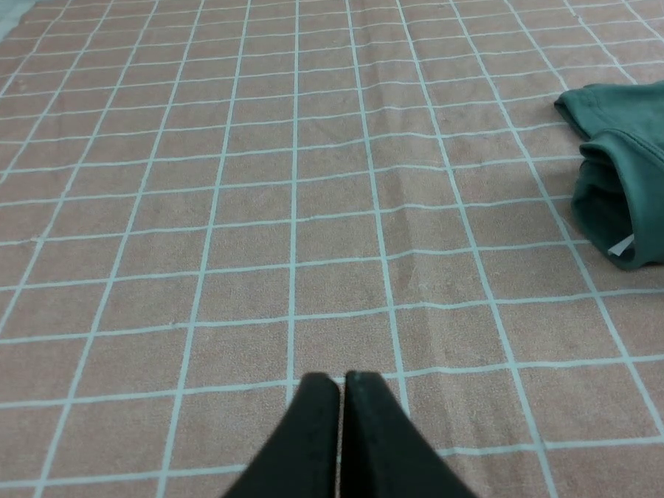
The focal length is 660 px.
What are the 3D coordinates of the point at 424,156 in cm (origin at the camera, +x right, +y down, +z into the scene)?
(5.7, -5.7, 41.3)

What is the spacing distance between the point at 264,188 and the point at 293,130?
70 mm

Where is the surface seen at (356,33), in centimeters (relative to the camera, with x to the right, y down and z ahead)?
(2.1, -18.5, 57.4)

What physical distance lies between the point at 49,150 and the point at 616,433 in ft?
1.27

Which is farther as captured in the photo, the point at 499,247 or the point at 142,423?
the point at 499,247

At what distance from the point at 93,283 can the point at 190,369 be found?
3.40 inches

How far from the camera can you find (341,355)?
0.29 m

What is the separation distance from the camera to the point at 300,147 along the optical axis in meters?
0.43

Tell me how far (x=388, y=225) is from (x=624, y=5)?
0.36 m

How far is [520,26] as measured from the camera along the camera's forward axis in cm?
55.9

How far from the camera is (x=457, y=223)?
1.182ft

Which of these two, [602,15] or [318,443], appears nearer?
[318,443]

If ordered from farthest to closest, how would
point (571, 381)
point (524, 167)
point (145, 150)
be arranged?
point (145, 150) → point (524, 167) → point (571, 381)

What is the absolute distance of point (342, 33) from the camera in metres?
0.58

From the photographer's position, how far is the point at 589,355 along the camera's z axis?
0.28 m

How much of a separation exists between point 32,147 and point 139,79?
11.3 centimetres

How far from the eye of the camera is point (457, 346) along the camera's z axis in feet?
0.96

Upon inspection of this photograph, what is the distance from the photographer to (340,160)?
16.47 inches

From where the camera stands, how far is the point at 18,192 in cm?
41.6

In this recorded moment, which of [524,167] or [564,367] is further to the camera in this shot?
[524,167]

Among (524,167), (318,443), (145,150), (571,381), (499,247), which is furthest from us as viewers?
(145,150)

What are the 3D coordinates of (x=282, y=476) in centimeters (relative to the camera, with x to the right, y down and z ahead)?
(-0.6, 2.8, 8.1)

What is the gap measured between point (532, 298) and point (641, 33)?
32.9 centimetres
